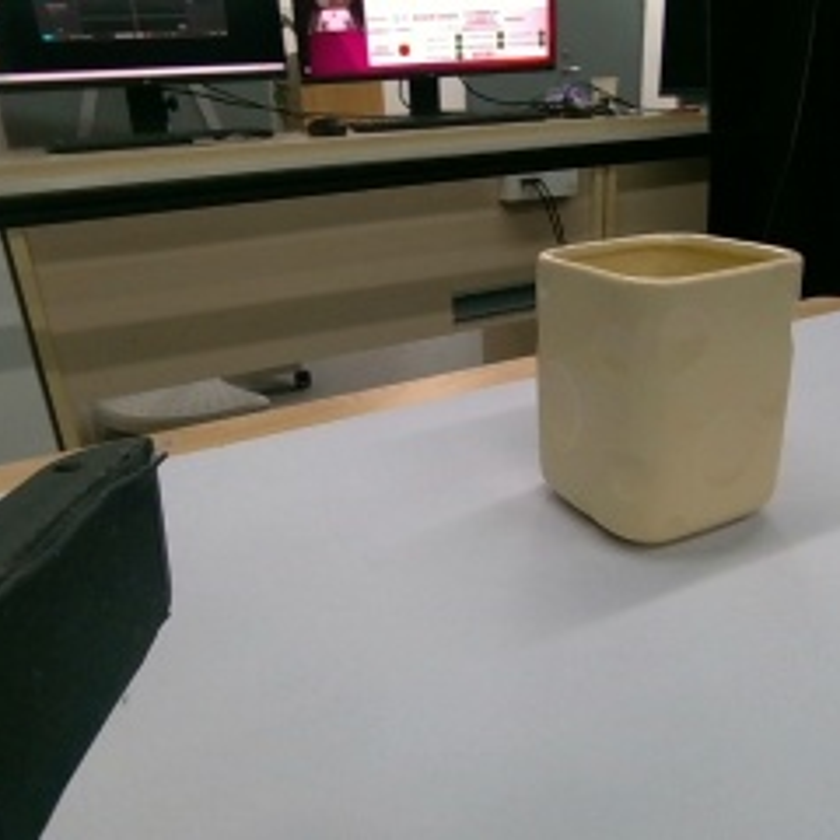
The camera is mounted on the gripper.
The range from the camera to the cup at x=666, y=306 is 26.0 centimetres.
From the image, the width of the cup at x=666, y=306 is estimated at 9.5 centimetres.
